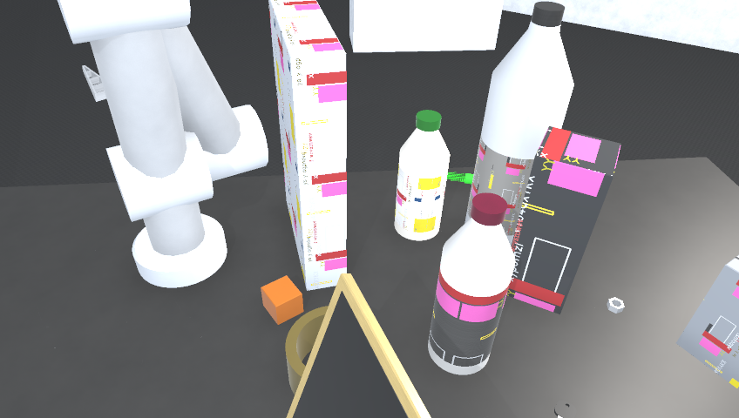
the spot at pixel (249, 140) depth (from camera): 65.6 centimeters
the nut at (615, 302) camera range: 63.5 centimeters
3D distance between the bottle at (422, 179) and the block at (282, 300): 22.2 centimeters
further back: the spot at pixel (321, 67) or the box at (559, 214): the box at (559, 214)
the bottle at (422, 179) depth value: 65.4 centimeters
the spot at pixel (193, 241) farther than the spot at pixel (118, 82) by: 17.4 centimeters
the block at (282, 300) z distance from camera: 58.8 centimeters
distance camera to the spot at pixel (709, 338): 55.8 centimeters
